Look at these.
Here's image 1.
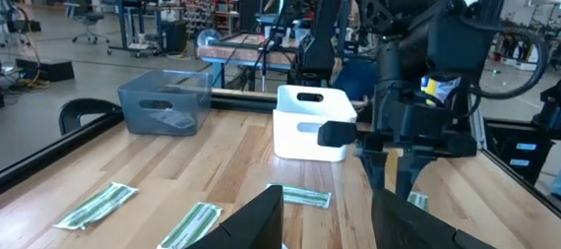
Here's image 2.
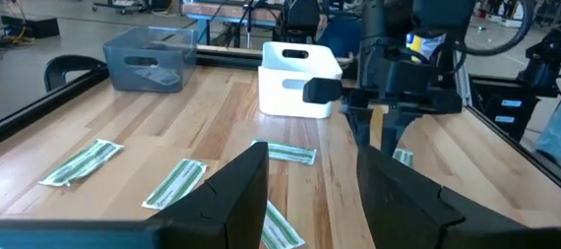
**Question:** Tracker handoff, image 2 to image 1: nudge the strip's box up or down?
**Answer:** down

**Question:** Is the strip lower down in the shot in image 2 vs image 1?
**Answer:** no

